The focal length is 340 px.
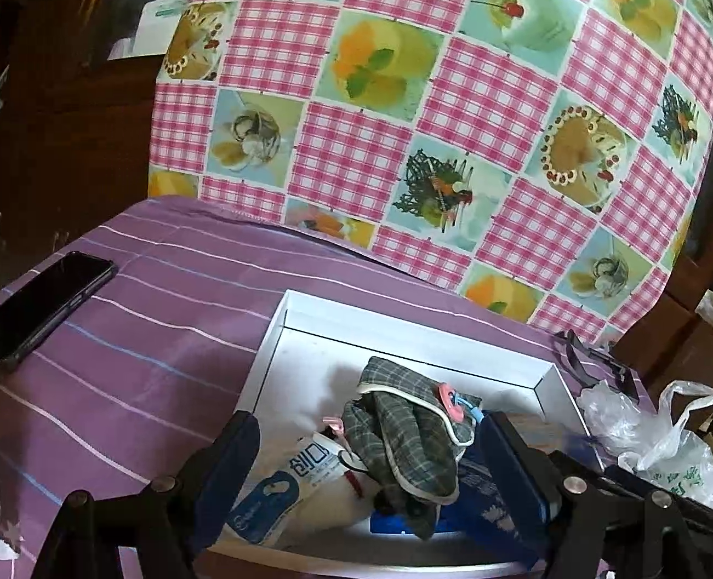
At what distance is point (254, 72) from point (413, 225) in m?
0.276

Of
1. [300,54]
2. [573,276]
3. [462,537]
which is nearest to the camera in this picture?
[462,537]

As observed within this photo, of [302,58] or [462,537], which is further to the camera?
[302,58]

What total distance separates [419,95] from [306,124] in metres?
0.132

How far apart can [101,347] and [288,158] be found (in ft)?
0.963

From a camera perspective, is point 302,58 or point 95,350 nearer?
point 95,350

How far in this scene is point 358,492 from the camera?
0.463 feet

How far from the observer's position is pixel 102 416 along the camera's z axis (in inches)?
6.28

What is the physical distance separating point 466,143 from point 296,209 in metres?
0.220

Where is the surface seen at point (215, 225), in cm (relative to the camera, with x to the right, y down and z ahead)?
(-18.1, -8.5, 40.1)

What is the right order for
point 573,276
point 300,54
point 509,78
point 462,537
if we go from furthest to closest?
point 573,276, point 300,54, point 509,78, point 462,537

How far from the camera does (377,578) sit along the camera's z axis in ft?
0.394

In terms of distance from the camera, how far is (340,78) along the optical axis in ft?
1.054

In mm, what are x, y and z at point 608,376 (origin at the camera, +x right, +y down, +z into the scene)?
(366, 116, 374)

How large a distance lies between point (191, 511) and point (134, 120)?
538 mm

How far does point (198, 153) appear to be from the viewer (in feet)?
1.280

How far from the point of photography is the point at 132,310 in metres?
0.246

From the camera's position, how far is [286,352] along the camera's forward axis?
0.260 meters

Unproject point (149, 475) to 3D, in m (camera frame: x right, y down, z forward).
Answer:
(-0.120, 0.101, 0.142)

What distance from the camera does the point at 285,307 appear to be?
0.858 feet

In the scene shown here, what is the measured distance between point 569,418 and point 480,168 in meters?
0.274

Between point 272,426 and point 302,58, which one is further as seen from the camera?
point 302,58

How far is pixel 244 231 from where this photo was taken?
0.405 m
